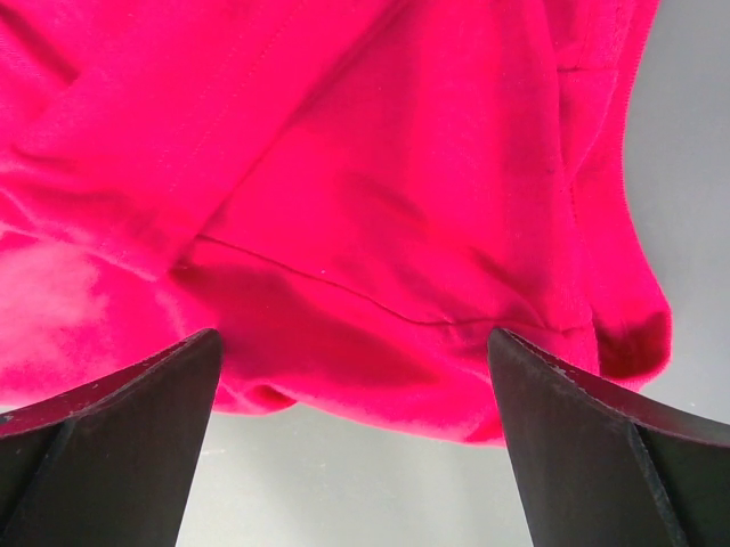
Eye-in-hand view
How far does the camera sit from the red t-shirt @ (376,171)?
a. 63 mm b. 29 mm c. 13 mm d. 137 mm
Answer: d
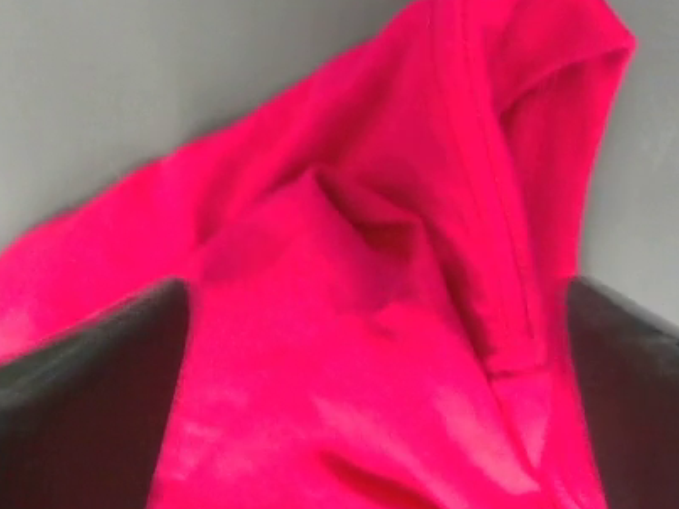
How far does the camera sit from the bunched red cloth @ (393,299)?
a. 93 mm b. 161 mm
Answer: b
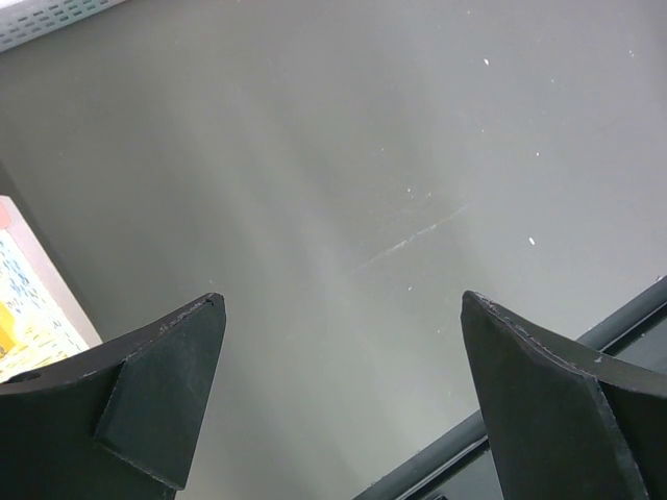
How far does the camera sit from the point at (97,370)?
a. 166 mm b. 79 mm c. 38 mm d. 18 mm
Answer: b
